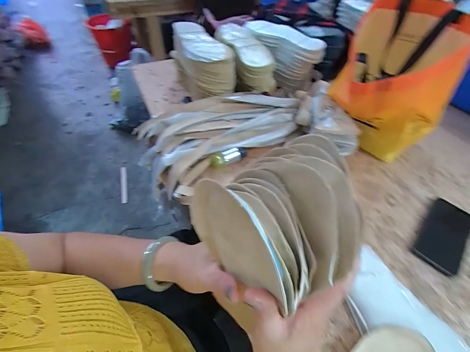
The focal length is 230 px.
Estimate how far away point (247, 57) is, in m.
0.607
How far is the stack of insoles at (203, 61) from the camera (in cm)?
63.0
